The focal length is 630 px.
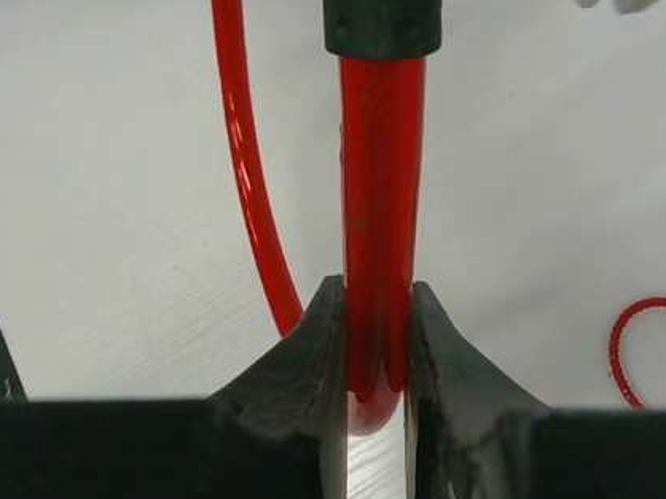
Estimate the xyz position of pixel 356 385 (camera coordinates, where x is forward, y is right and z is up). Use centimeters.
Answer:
(12.1, 0.5, -2.6)

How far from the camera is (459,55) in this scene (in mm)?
388

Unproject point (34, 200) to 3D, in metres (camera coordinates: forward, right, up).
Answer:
(0.407, -0.188, 0.032)

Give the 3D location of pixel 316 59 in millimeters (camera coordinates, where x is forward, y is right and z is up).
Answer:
(401, -11, 123)

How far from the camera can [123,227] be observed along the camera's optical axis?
39.4 cm

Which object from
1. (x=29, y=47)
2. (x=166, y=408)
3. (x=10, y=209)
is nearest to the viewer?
(x=166, y=408)

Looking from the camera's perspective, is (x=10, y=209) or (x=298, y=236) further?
(x=10, y=209)

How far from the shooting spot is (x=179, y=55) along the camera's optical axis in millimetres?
417

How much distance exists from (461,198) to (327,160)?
0.279ft

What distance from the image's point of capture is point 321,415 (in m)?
0.07

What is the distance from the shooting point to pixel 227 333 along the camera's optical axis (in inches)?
14.50

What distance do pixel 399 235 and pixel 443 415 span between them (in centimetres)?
3.6

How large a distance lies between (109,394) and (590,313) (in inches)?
10.90

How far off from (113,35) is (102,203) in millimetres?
120

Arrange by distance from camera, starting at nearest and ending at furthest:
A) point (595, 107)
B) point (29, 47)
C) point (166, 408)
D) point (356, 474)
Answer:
point (166, 408)
point (356, 474)
point (595, 107)
point (29, 47)

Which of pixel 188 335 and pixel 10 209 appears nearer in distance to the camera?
pixel 188 335

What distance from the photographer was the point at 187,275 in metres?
0.38

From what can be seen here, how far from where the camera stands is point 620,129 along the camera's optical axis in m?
0.36

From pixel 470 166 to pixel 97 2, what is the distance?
11.11 inches

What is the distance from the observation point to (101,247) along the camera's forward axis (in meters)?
0.39

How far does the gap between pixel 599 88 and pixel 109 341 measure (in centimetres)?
33.3

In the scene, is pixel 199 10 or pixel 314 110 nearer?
pixel 314 110

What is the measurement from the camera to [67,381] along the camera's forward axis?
376 millimetres
